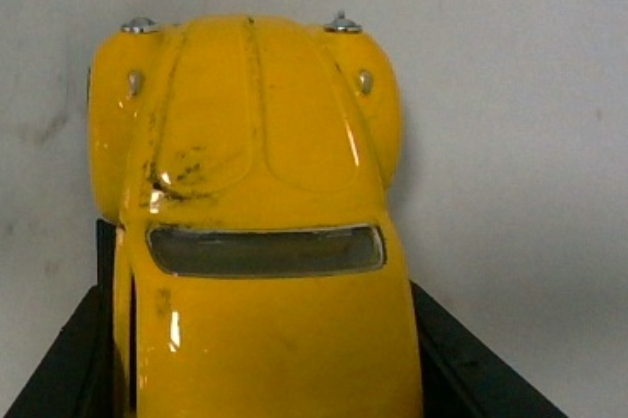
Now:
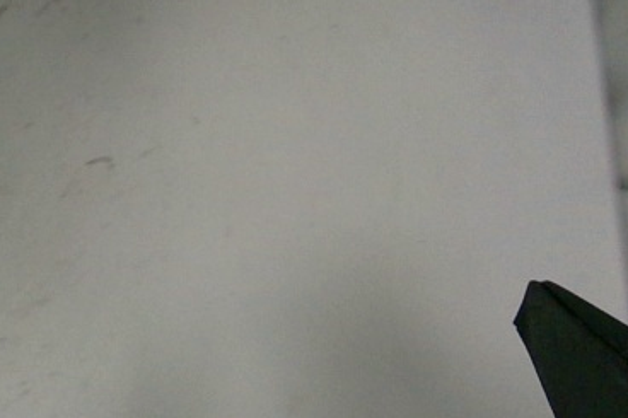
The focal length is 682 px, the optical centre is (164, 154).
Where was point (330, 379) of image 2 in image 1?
out of view
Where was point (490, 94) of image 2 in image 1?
out of view
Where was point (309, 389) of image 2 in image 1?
out of view
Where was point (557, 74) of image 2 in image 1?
out of view
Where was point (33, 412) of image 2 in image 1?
out of view
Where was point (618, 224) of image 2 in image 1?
out of view
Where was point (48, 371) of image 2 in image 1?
out of view
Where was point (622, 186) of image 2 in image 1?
out of view
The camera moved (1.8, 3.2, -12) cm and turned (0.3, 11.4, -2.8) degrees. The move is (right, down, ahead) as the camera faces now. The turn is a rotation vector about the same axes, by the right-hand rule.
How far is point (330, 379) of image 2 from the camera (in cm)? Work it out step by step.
In image 1: out of view, so can't triangulate
Depth by eye ≈ 25.0 cm
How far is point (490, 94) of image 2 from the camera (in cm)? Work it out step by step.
In image 1: out of view, so can't triangulate
Depth by eye ≈ 28.5 cm
